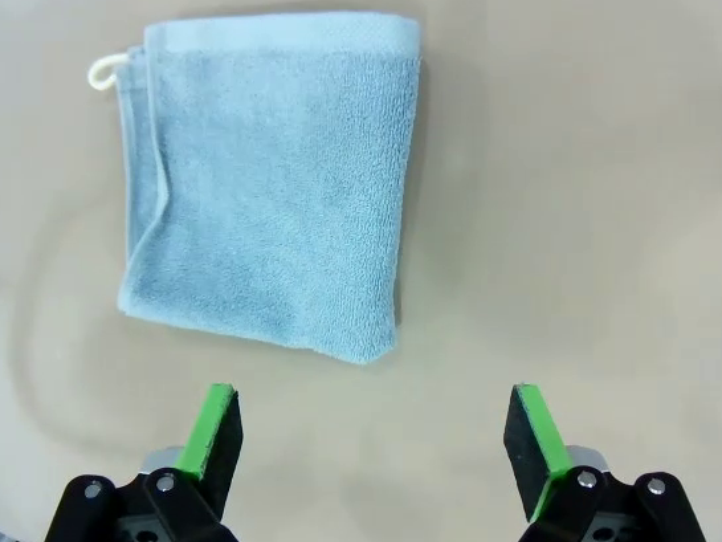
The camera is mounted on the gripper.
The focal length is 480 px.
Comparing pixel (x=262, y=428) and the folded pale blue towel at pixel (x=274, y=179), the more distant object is pixel (x=262, y=428).
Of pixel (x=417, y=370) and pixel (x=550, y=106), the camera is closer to pixel (x=550, y=106).
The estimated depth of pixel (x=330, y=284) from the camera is 27.4 centimeters.
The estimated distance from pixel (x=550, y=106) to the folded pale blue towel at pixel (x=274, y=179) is 16.1 centimeters.
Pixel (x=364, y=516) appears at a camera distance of 33.6 centimeters.
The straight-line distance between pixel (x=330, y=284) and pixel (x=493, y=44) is 16.4 centimeters.
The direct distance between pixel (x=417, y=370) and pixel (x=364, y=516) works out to 13.6 centimeters.
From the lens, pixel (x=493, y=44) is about 23.7 centimeters away.
